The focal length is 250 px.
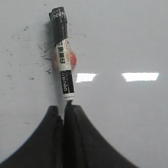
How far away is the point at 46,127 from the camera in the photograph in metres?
0.101

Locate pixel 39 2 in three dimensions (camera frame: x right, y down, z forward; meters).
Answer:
(-0.060, -0.109, 0.327)

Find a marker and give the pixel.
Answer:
[63, 60]

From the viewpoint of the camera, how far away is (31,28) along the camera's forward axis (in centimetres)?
32.4

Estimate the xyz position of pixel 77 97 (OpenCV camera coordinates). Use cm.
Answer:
(-0.9, 1.7, 32.6)

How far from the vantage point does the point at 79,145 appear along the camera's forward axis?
0.088m

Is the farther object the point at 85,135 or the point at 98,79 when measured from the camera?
the point at 98,79

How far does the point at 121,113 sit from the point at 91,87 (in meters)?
0.051

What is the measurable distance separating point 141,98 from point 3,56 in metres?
0.188

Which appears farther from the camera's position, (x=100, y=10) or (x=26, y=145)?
(x=100, y=10)

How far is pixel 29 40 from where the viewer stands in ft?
1.061

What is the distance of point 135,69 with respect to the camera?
0.335m

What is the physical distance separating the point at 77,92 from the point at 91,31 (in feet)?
0.275

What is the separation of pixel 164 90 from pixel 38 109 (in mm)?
166

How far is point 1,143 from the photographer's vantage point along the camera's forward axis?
0.316m

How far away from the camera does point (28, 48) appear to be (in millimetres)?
323

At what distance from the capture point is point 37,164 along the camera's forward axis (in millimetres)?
71
